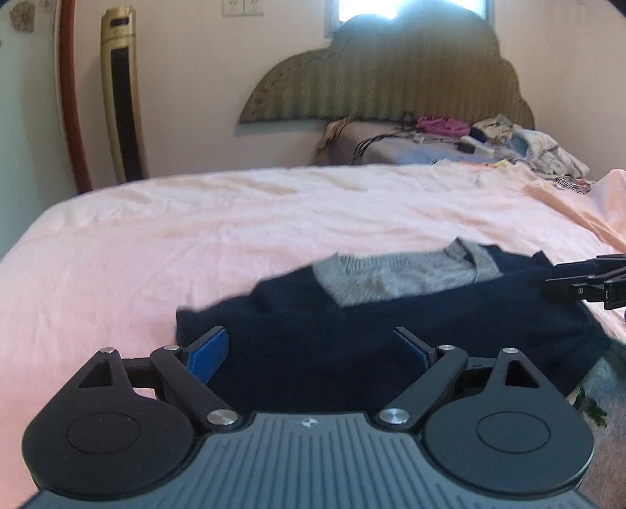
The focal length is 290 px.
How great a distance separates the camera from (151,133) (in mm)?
1004

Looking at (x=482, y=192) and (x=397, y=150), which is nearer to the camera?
(x=482, y=192)

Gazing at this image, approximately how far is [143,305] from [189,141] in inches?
42.37

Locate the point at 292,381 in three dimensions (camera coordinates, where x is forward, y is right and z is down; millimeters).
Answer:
(162, -9, 72)

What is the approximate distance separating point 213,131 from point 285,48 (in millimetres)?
470

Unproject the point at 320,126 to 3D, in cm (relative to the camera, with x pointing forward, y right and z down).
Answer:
(122.0, 5.4, -59.8)

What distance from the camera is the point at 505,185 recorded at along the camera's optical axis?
20.62 inches

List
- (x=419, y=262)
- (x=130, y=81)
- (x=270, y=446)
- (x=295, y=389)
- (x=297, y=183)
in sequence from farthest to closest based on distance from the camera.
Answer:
1. (x=130, y=81)
2. (x=297, y=183)
3. (x=419, y=262)
4. (x=295, y=389)
5. (x=270, y=446)

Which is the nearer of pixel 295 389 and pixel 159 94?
pixel 295 389

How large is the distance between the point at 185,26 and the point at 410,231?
1177 mm

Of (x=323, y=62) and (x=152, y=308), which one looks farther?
(x=323, y=62)

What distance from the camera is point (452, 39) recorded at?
3.519 ft

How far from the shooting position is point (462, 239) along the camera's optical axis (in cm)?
31.6

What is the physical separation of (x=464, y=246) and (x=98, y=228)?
18.55 inches

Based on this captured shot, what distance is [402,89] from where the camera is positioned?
3.910ft

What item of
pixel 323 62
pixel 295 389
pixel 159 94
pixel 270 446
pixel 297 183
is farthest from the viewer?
pixel 323 62

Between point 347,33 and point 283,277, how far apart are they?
1.249 metres

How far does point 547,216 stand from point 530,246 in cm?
17.7

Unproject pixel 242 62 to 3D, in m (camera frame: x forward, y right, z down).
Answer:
(0.971, -0.269, -0.799)

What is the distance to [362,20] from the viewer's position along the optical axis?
3.140ft

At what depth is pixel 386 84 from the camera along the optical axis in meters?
1.162

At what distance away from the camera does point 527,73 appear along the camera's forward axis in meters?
1.297

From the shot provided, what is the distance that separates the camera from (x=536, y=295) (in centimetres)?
22.4
